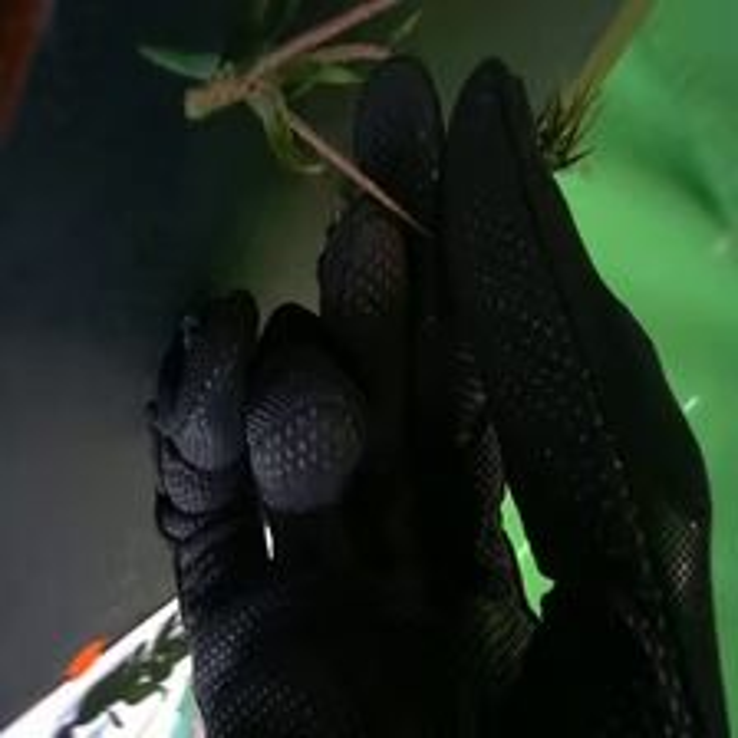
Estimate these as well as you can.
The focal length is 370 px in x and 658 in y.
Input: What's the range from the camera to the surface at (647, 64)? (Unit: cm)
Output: 105 cm
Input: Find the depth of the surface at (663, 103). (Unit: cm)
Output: 104 cm
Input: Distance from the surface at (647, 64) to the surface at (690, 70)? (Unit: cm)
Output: 10 cm
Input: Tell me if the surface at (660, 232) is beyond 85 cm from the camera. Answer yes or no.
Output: Yes
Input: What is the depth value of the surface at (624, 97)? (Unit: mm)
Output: 1075 mm
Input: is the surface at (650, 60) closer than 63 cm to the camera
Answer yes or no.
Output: No
